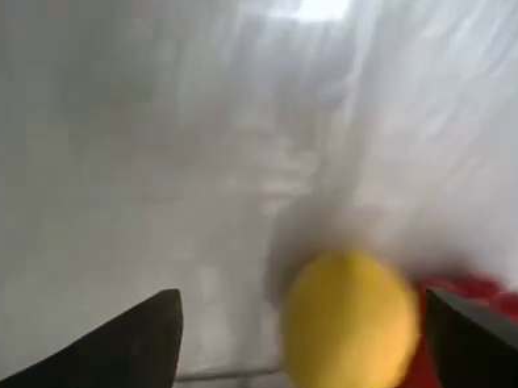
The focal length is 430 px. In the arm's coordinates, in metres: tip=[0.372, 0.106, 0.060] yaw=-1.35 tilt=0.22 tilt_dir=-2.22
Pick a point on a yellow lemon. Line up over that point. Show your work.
Yellow lemon: at (349, 332)
Spot straight below the gripper: (261, 197)
Gap right in the picture ≈ 0.026 m
Gap up in the picture ≈ -0.036 m
Picture right, in the arm's axes = (cos(yaw), sin(yaw)) = (cos(-1.35), sin(-1.35)) = (0.219, -0.976)
Picture up, in the arm's axes = (-sin(yaw), cos(yaw)) = (0.976, 0.219)
Move = gap right × picture right + gap up × picture up = 0.026 × (0.219, -0.976) + (-0.036) × (0.976, 0.219) = (-0.029, -0.033) m
New position = tip + move = (0.372, 0.106) + (-0.029, -0.033) = (0.343, 0.073) m
Distance to move = √((-0.029)² + (-0.033)²) = 0.044 m
Lined up before the move (within 0.02 m)? 0.044 ≥ 0.02, so no
